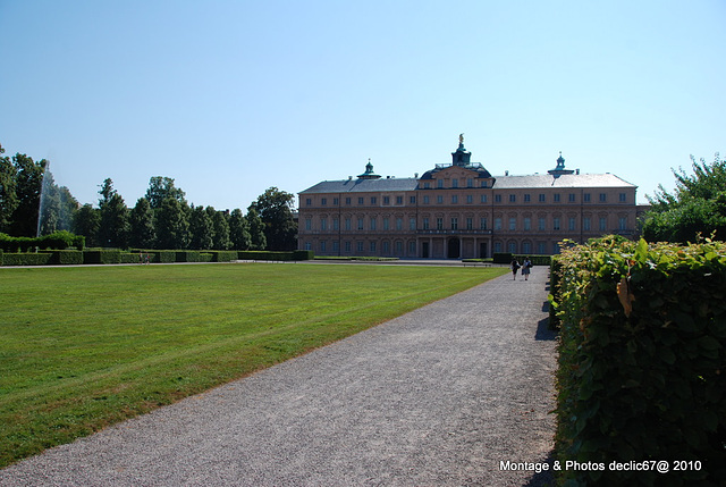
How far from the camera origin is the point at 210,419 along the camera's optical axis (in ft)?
18.4

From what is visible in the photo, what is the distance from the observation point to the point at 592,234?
76.1m

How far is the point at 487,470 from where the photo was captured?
14.5 ft

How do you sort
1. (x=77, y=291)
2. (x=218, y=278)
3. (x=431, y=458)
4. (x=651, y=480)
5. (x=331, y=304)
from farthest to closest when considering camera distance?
(x=218, y=278), (x=77, y=291), (x=331, y=304), (x=431, y=458), (x=651, y=480)

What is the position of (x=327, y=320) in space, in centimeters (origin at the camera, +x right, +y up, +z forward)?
(-90, -194, 1277)

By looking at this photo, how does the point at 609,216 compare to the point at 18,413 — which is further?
the point at 609,216

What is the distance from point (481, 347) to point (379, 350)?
6.57 ft

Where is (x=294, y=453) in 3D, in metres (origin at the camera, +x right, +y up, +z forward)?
(-0.63, -1.94, 4.68)

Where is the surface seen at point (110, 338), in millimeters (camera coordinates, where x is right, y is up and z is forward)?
(-5306, -2003, 10664)

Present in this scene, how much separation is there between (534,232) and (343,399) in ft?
253

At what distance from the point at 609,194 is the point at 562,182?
7086mm

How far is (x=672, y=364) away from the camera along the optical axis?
288 cm

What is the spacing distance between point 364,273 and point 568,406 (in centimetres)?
3477

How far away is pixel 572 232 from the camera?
7700 centimetres

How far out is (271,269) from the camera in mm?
43031

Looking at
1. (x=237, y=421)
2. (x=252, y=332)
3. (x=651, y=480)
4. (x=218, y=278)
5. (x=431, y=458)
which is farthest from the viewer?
(x=218, y=278)

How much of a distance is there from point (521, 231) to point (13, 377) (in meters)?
77.7

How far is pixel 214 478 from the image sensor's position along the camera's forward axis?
4188mm

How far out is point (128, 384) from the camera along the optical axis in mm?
6801

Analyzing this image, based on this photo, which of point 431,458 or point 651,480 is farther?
point 431,458

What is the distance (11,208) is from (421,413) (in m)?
65.4

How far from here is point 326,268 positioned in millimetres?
45688

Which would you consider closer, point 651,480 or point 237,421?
point 651,480
